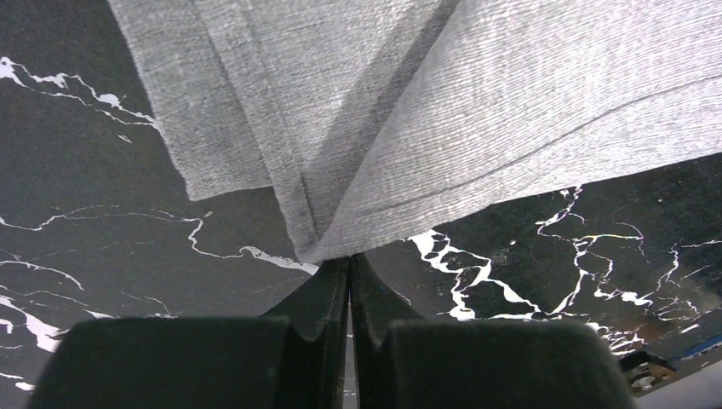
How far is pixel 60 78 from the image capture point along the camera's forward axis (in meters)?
0.095

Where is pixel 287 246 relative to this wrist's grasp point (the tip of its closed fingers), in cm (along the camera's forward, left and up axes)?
(0.0, 2.5, 0.2)

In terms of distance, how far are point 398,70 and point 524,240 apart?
0.361 feet

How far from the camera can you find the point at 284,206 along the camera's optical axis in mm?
119

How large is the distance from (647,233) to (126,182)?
23.4 centimetres

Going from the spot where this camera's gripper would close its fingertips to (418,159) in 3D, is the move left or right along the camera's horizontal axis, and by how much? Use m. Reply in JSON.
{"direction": "right", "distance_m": 0.021}

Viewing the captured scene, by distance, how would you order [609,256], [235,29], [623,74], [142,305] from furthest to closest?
[609,256], [142,305], [623,74], [235,29]

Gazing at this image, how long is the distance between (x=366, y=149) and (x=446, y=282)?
9.8 cm

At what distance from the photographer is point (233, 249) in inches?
5.74

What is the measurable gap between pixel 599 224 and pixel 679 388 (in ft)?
1.156

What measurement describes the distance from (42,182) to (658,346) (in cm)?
40.6

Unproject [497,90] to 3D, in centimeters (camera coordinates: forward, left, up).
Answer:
(10.3, -4.0, 3.3)

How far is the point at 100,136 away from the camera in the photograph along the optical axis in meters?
0.107

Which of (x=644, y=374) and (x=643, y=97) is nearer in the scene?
(x=643, y=97)

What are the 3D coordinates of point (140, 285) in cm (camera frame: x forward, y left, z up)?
(15.1, 8.8, -3.2)

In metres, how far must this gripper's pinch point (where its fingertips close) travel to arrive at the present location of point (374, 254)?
0.016

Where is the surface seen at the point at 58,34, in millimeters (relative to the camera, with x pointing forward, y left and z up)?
(89, 72, 42)

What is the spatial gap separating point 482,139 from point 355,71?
42mm

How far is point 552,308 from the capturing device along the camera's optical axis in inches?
8.71

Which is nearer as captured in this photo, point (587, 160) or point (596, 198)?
point (587, 160)

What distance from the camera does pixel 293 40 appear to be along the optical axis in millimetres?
95

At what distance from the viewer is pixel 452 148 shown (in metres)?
0.109

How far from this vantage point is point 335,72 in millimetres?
102

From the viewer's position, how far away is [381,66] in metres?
0.103

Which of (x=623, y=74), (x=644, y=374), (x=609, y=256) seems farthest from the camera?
(x=644, y=374)

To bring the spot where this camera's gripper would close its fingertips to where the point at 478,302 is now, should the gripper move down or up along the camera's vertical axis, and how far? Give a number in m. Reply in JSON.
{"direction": "down", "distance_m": 0.035}

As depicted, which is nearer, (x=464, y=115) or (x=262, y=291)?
(x=464, y=115)
